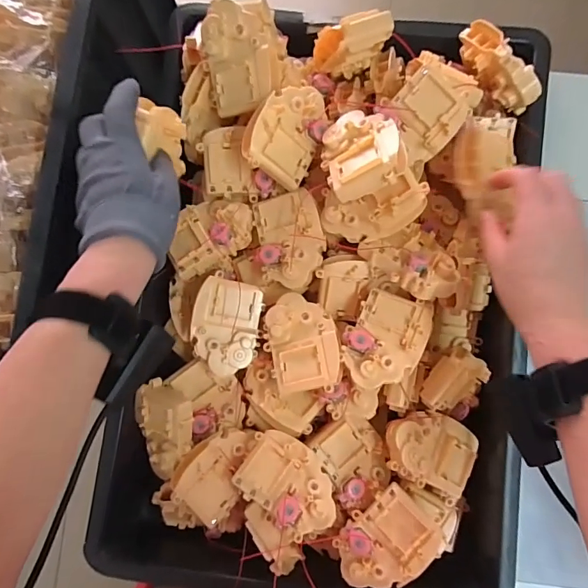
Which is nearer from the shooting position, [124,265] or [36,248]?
[124,265]

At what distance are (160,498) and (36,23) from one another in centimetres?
45.2

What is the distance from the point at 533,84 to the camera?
0.422 m

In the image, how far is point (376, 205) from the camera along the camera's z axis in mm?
406

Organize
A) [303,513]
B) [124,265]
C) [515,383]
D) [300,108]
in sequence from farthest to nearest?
[300,108], [303,513], [515,383], [124,265]

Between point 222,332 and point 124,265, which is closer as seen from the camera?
point 124,265

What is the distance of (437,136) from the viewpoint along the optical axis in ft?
1.376

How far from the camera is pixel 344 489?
1.360 feet

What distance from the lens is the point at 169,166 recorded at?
0.358 metres

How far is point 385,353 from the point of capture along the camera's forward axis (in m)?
0.398

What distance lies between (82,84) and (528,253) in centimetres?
38.8

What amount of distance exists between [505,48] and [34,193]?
44.6 cm

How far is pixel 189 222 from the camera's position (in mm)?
449

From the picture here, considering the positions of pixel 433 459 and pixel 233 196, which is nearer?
pixel 433 459

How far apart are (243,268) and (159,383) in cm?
15.0

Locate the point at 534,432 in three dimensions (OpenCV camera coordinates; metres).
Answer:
(0.179, 0.103, 0.312)

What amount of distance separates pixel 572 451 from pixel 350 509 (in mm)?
221

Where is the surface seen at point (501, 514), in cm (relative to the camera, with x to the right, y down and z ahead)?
(20.4, 21.7, 40.8)

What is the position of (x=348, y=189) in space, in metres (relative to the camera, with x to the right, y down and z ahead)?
(0.048, -0.091, 0.379)

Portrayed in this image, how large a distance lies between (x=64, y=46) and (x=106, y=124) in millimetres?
97

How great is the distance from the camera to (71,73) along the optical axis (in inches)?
14.32

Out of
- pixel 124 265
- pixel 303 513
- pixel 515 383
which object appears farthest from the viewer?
pixel 303 513

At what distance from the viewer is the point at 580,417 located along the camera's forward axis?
0.886 feet
